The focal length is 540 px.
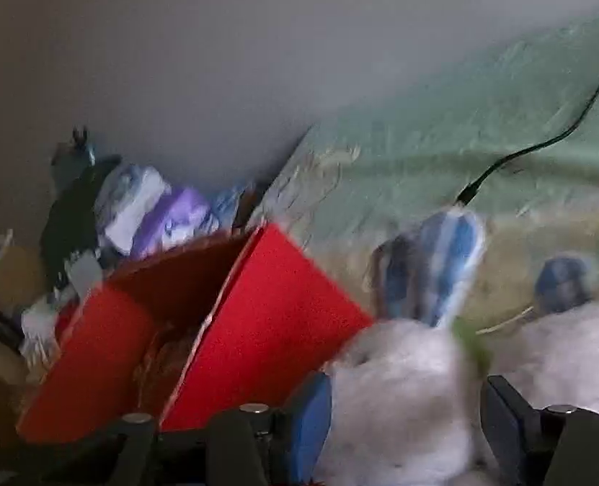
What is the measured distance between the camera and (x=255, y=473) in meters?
0.075

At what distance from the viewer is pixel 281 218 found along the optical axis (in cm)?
59.1

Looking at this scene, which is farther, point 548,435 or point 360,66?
point 360,66

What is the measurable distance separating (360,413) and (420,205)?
30.3 cm

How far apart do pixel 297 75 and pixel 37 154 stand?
821 millimetres

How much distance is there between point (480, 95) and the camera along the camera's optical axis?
48.5 centimetres

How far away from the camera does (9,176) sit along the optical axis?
1.402m

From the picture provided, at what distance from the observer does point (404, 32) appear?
609mm

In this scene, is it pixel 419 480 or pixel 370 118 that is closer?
pixel 419 480

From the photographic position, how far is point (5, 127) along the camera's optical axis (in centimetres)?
120.4

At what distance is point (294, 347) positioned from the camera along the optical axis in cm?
32.9

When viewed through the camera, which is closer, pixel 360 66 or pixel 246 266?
pixel 246 266

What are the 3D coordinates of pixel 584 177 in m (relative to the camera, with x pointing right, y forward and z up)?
(0.184, 0.315, 0.045)

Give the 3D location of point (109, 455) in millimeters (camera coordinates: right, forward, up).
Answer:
(-34, 83, -35)

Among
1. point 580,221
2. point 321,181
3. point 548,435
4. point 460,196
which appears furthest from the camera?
point 321,181

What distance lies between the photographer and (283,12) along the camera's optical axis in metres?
0.660

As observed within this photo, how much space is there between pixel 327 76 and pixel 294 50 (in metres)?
0.058

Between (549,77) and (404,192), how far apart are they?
0.167 metres

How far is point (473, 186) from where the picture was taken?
15.48 inches

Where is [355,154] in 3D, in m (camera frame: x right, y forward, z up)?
(0.059, 0.577, 0.096)

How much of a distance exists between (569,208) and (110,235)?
0.733 meters

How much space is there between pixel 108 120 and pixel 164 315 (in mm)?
637

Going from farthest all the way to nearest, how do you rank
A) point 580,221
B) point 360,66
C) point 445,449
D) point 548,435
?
point 360,66 > point 580,221 > point 445,449 > point 548,435
